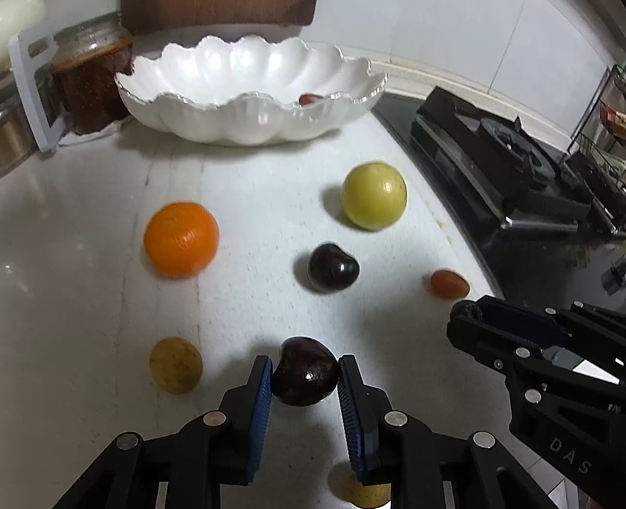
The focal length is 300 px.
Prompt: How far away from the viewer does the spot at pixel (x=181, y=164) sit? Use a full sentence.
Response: In camera coordinates, the spot at pixel (x=181, y=164) has a depth of 23.2 centimeters.

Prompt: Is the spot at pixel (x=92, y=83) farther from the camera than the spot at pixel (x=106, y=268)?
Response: Yes.

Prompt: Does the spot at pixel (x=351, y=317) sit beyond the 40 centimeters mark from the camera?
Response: No.

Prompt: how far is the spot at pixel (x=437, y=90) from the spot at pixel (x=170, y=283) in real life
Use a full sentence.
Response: The distance separating the spot at pixel (x=170, y=283) and the spot at pixel (x=437, y=90) is roughly 36.6 centimeters.

